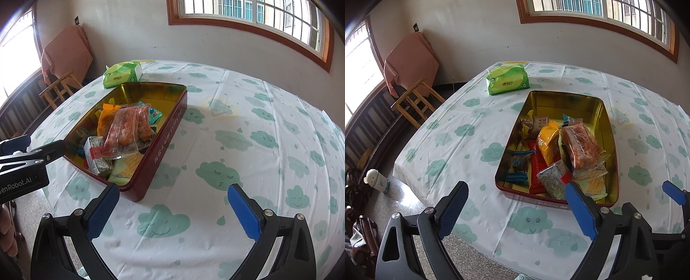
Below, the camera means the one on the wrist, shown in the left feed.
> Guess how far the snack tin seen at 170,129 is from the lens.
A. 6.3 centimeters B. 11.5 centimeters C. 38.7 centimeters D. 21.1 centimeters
D
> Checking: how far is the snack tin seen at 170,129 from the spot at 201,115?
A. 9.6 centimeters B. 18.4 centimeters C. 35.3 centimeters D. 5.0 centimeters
A
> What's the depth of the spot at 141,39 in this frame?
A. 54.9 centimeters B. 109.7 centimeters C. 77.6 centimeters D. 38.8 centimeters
B
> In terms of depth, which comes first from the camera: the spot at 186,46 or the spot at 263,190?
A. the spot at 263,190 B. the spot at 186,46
A
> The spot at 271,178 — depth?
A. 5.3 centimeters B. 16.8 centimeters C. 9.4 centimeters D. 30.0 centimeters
B
